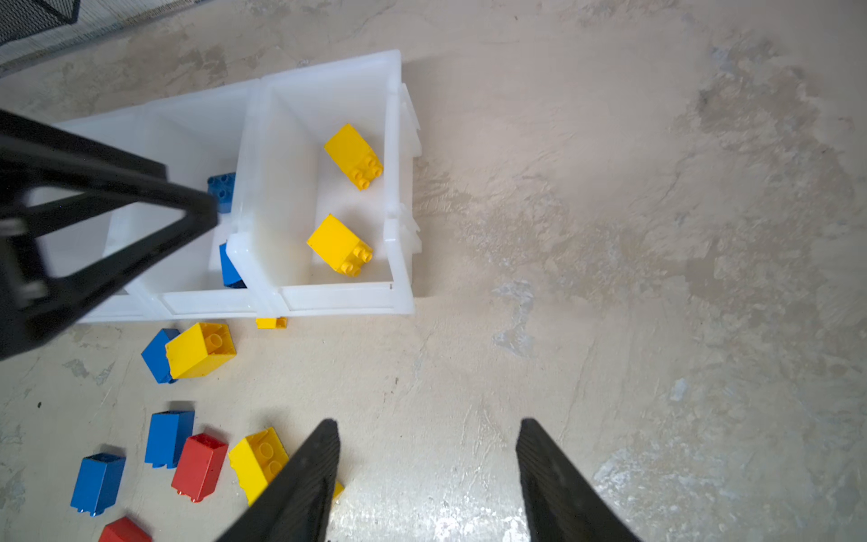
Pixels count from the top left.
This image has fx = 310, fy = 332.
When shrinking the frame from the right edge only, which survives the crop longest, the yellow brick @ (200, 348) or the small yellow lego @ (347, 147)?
the yellow brick
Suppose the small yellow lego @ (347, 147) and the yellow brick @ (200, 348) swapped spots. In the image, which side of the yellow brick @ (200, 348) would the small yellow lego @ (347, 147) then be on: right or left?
left
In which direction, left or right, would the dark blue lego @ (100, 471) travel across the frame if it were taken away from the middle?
left
